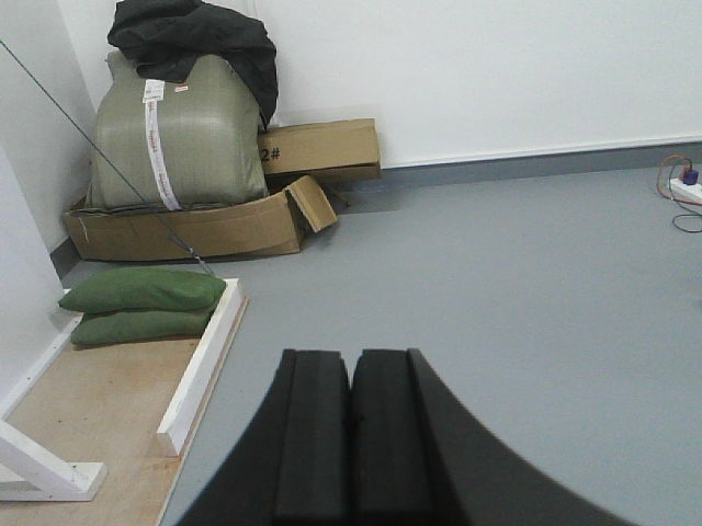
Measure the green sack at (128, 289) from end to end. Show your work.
Actual span ≈ 45.7 cm
Edges: (69, 291), (224, 287)
Apparent span = √((224 − 69)² + (291 − 287)²) = 155 px
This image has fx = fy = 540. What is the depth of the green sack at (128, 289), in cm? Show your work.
Distance from the camera = focal length × actual span ÷ apparent span = 540 × 45.7 ÷ 155 = 159.2 cm
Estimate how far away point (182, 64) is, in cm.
200.3
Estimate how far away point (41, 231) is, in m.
2.054
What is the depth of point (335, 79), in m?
2.296
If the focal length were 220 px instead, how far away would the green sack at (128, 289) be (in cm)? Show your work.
Distance from the camera = focal length × actual span ÷ apparent span = 220 × 45.7 ÷ 155 = 64.9 cm
